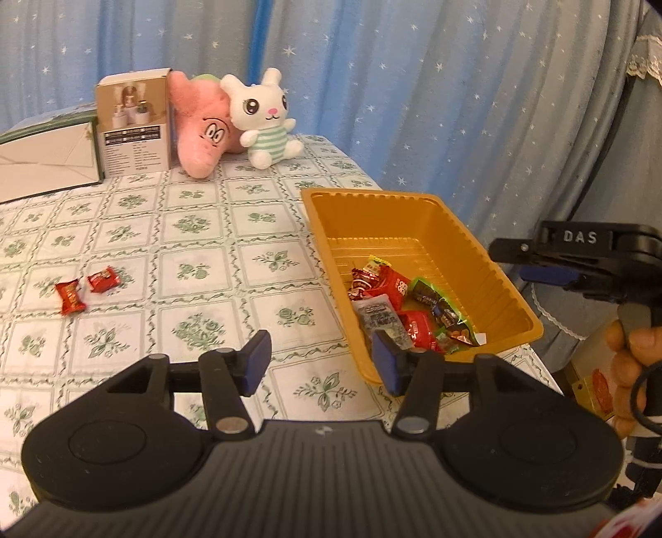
**Question:** What's the distance from my viewpoint to the spot at <428, 515>? A rough figure will do.
**Answer:** Its depth is about 35 mm.

**Question:** Need the closer of the spot at <279, 303> and the spot at <439, 75> to the camera.
**Answer:** Going with the spot at <279, 303>.

**Question:** Give me the range from the camera to the spot at <295, 45>. A rough figure will do.
**Answer:** Roughly 585 mm.

**Question:** Camera-to-spot at <501, 255> range? A rough figure will do.
**Answer:** 204 mm or so.

